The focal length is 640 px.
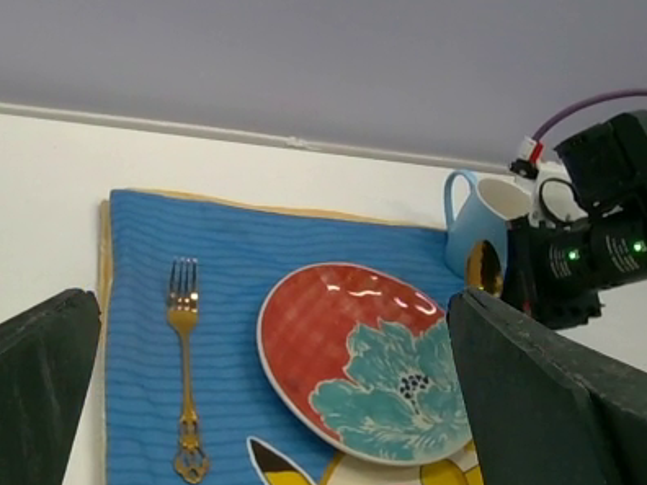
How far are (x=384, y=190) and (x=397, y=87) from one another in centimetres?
13.8

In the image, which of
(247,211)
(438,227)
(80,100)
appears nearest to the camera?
(247,211)

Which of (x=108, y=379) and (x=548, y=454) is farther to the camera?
(x=108, y=379)

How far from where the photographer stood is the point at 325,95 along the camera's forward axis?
0.813 metres

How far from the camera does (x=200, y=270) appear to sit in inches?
23.42

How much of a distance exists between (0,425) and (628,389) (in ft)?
0.309

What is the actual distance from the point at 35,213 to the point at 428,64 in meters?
0.509

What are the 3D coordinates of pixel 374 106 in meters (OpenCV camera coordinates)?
(0.067, -0.180, 0.847)

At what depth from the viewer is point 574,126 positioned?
0.973 metres

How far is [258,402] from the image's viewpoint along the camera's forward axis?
51.8cm

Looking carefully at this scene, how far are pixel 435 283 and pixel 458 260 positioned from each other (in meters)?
0.044

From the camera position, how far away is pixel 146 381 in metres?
0.490

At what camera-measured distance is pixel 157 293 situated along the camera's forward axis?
1.821ft

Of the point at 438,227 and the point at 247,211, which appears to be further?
the point at 438,227

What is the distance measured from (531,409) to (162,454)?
1.323ft

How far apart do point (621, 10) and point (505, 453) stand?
2.882ft

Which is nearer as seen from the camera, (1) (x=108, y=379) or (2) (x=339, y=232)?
(1) (x=108, y=379)

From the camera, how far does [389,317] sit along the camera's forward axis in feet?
2.069

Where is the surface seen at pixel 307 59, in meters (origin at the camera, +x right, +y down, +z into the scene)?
(-0.019, -0.221, 0.768)

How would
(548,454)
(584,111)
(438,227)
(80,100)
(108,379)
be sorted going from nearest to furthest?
(548,454) → (108,379) → (80,100) → (438,227) → (584,111)

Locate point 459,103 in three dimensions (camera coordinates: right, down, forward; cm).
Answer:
(18.7, -19.1, 88.1)

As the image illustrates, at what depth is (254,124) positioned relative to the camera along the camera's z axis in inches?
32.03

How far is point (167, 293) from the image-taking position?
0.561 metres
